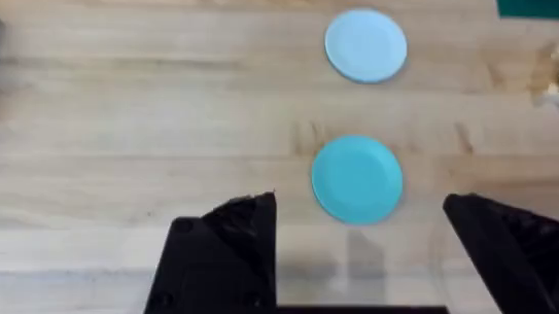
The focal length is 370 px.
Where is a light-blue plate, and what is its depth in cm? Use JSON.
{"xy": [355, 170], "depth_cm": 47.4}
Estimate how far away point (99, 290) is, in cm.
42.5
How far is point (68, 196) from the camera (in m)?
0.450
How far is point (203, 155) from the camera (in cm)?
47.2
